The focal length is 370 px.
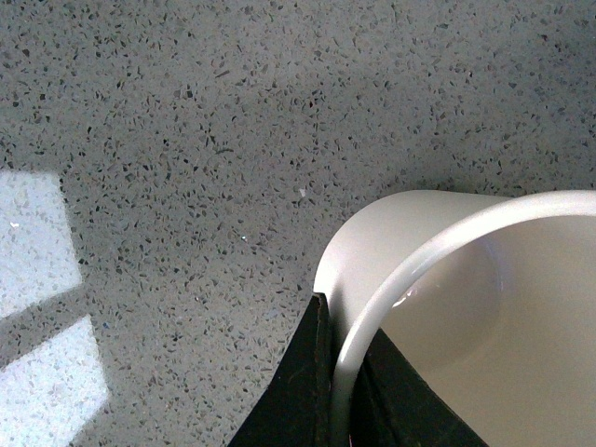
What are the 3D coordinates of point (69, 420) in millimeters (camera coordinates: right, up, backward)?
(-102, -86, -165)

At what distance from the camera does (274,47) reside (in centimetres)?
14.9

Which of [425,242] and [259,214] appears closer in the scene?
[425,242]

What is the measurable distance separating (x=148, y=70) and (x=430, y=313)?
154 millimetres

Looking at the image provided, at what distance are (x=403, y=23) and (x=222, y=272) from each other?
127 mm

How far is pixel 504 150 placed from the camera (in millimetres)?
157

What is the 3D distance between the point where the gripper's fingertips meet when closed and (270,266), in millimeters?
61

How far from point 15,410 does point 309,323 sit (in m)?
0.163

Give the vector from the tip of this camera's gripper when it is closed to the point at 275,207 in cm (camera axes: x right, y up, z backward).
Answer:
(-1.8, 3.1, -5.4)

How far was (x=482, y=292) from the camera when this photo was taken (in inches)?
6.08

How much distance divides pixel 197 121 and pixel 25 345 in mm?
124

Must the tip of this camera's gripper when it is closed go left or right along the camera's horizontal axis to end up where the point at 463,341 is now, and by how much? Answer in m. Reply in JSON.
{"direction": "right", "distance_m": 0.061}

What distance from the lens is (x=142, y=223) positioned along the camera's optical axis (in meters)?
0.156

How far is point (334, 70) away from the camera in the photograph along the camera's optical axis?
5.91 inches

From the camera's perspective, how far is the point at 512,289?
0.145 m

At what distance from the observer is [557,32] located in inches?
5.95

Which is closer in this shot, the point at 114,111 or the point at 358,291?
the point at 358,291

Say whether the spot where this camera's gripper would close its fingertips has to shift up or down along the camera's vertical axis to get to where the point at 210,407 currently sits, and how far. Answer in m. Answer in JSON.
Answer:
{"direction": "down", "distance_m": 0.059}

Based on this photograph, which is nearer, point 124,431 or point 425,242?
point 425,242

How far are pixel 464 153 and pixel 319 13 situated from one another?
0.083 metres

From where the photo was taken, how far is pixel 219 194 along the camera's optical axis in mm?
155

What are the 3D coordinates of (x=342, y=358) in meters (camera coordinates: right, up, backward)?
(0.009, -0.025, -0.072)

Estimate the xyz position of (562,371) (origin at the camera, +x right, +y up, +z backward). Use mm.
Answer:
(84, -45, -117)

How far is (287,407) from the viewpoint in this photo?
0.201 ft

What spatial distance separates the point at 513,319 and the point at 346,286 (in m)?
0.093
